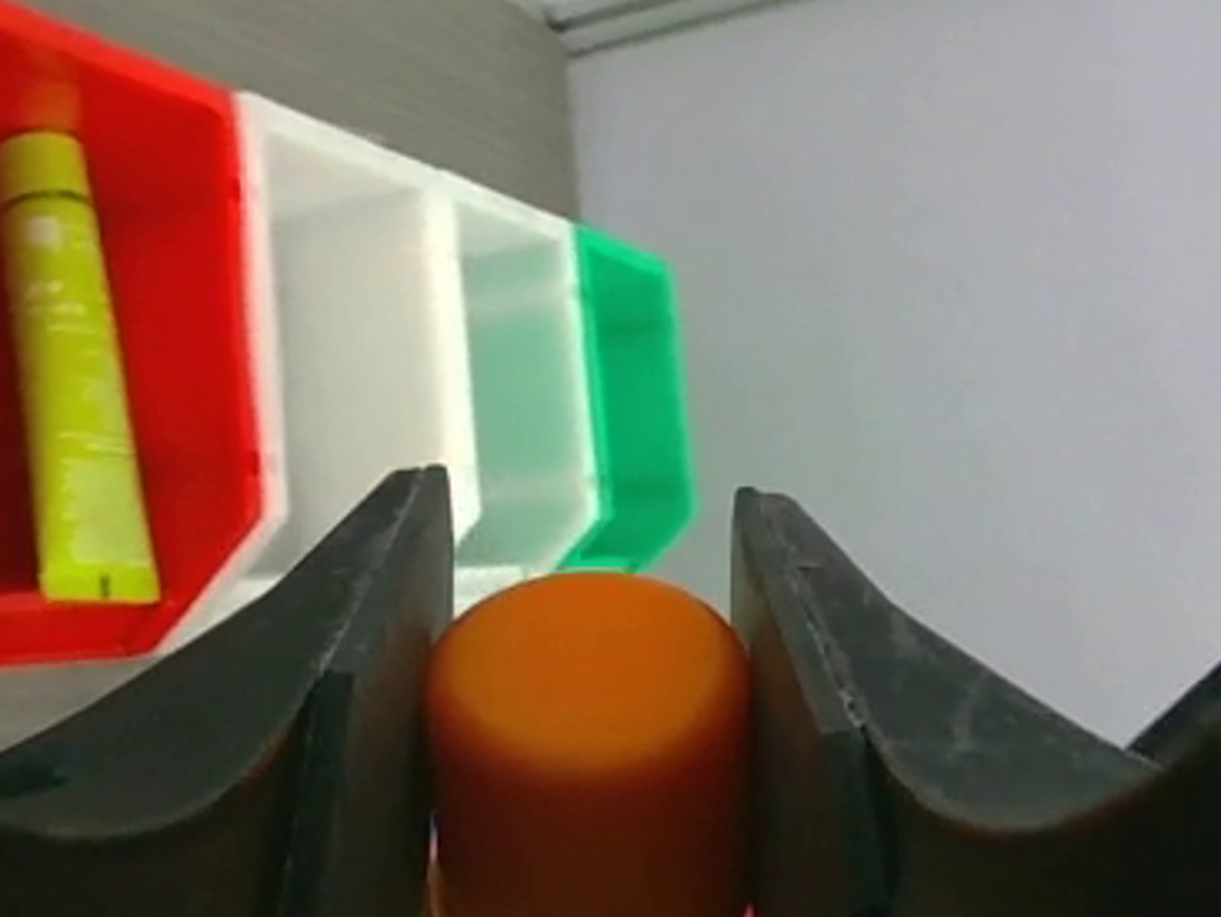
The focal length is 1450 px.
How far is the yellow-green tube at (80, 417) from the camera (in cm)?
46.4
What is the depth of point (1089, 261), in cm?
80.3
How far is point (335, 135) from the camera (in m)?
0.53
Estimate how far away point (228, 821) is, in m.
0.06
